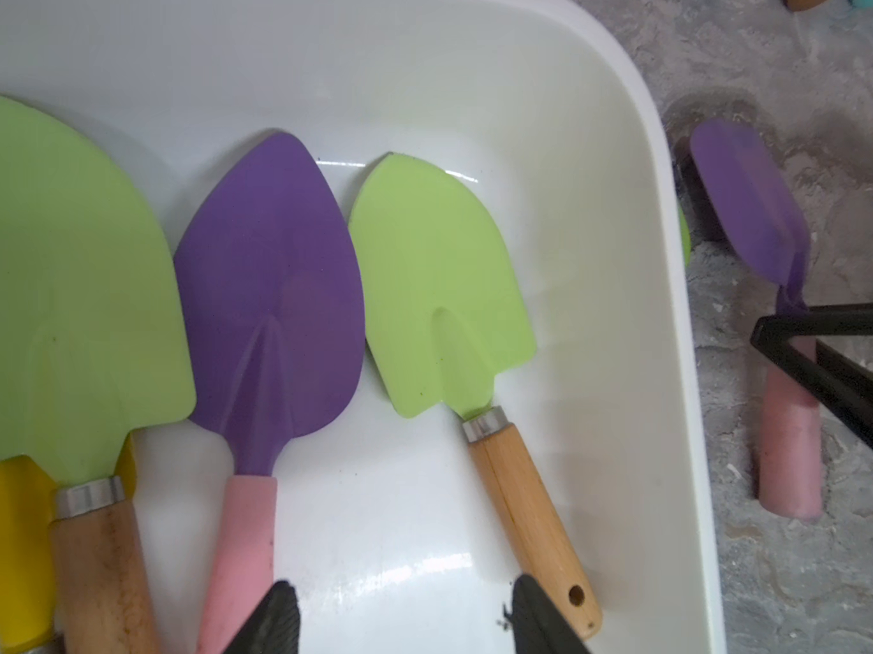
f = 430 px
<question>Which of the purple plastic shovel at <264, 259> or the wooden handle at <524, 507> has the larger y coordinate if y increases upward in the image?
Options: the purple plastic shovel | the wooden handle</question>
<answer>the purple plastic shovel</answer>
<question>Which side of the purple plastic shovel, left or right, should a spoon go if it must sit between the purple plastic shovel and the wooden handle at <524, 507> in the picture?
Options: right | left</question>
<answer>right</answer>
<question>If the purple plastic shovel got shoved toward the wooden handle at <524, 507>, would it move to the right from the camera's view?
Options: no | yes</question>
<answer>yes</answer>
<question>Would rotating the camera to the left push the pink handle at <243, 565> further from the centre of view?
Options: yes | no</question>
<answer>no</answer>
